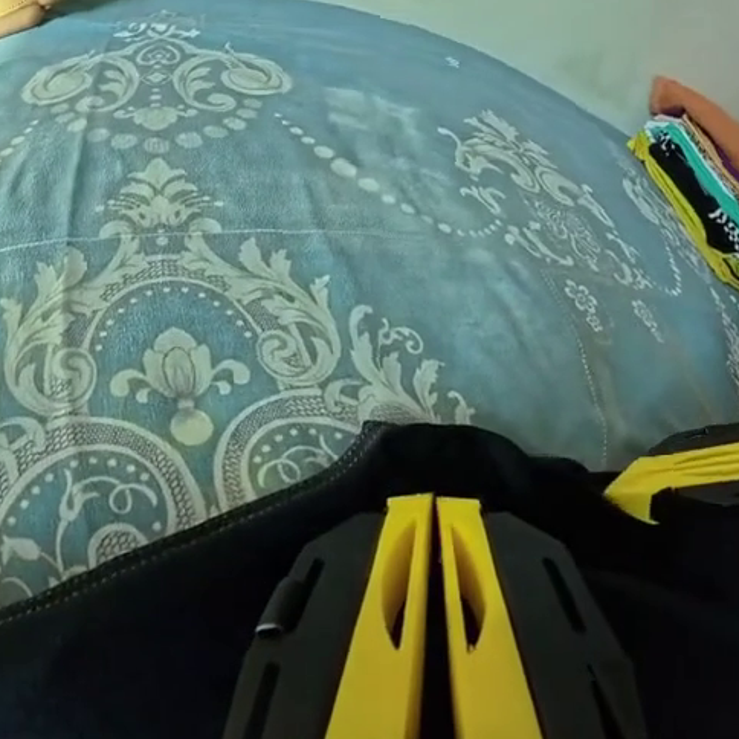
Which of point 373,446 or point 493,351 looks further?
point 493,351

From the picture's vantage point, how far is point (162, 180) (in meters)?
0.36

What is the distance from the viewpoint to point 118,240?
1.018ft

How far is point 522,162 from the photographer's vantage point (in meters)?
0.62

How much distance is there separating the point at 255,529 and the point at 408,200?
368 millimetres

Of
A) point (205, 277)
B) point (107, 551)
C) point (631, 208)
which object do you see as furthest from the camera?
point (631, 208)

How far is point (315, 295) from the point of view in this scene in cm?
33.9

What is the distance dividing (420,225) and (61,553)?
400mm

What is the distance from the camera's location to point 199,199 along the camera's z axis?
1.172ft

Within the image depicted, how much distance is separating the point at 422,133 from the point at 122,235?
1.287ft

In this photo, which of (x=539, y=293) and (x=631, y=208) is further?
(x=631, y=208)

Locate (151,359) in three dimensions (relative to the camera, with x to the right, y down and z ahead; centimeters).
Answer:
(-14.2, -1.4, 27.0)

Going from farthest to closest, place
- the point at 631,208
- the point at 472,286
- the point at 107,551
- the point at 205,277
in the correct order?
the point at 631,208
the point at 472,286
the point at 205,277
the point at 107,551

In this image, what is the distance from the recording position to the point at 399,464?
24.6 centimetres

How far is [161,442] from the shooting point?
0.803ft

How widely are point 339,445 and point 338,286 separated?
136mm

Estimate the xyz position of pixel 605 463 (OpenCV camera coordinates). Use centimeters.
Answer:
(22.1, 7.8, 35.6)

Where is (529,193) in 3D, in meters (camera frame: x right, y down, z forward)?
(0.209, -0.260, 0.573)

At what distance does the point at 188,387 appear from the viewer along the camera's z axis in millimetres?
269

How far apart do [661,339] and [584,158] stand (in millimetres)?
458

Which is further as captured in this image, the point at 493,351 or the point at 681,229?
the point at 681,229

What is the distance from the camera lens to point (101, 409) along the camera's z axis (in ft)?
0.80

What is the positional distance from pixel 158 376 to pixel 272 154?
0.27 m
